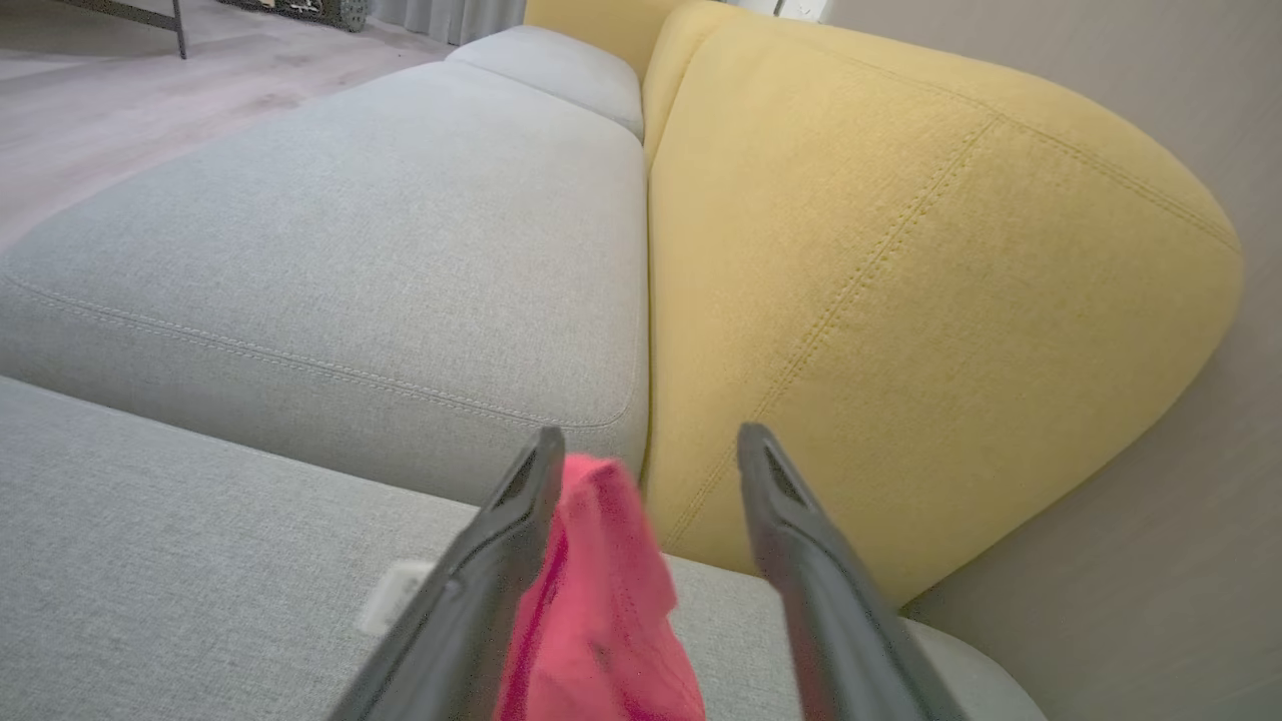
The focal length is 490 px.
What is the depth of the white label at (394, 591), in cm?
22.5
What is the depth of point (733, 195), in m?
0.483
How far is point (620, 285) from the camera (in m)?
0.609
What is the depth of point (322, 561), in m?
0.239
